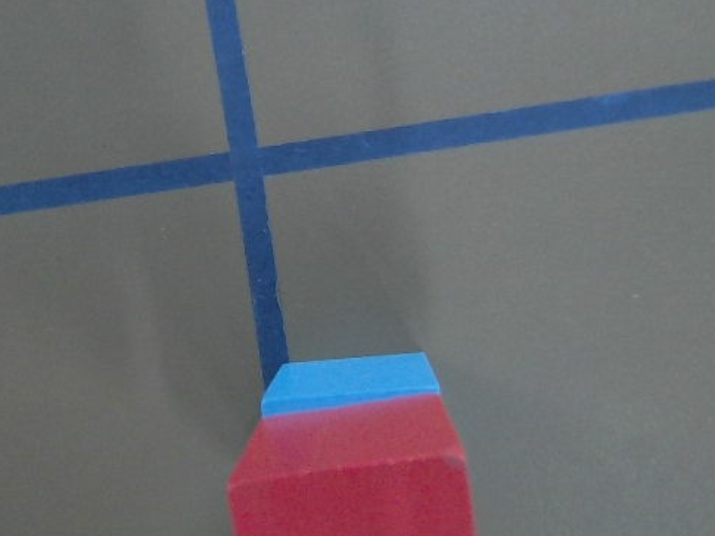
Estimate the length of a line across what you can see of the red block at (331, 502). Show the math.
Real size ≈ 5.0 cm
Opposite edges: (233, 516), (468, 485)
Size in the image = sqrt((468 - 233)^2 + (516 - 485)^2) = 237 px
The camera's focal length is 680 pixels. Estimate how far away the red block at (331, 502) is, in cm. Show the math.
Depth = focal length * real size / size in the image = 680 * 5.0 / 237 = 14.3 cm
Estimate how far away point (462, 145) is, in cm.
23.6
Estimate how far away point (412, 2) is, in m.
0.235
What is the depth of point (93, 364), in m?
0.240
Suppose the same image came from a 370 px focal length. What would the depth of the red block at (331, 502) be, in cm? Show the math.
Depth = focal length * real size / size in the image = 370 * 5.0 / 237 = 7.8 cm
